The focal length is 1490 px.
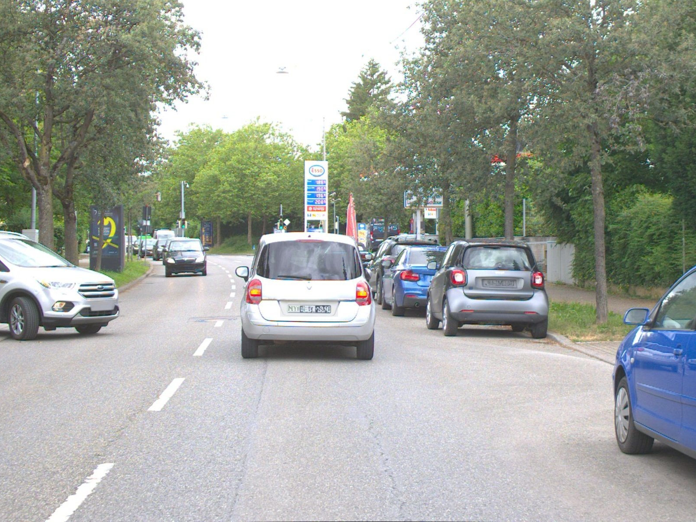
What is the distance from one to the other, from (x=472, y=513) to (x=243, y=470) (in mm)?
1823

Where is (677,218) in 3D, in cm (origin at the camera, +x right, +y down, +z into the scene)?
(696, -89, 3145)

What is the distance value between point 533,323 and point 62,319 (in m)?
7.45

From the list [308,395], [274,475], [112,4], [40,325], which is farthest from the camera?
[112,4]

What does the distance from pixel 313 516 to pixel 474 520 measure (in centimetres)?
87

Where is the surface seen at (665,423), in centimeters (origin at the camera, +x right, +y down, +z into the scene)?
(210, 107, 984)

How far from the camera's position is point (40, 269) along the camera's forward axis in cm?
2343

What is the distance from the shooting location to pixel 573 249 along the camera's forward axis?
1735 inches

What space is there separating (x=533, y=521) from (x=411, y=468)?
1836 millimetres

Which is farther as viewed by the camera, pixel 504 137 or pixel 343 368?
pixel 504 137

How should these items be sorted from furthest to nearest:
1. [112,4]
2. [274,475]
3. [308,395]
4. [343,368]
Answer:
[112,4], [343,368], [308,395], [274,475]

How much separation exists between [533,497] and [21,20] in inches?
1366

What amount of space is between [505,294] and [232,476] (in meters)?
14.3

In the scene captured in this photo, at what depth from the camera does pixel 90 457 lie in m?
10.3

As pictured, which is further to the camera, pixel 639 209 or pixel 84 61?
pixel 84 61

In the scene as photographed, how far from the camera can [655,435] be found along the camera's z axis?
1032cm

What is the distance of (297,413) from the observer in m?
12.8

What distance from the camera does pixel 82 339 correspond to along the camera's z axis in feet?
73.7

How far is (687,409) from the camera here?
9.20 m

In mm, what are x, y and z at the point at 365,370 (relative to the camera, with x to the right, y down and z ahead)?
(193, 1227, 16828)

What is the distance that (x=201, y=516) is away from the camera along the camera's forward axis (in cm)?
805

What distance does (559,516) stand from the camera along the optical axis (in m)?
8.16
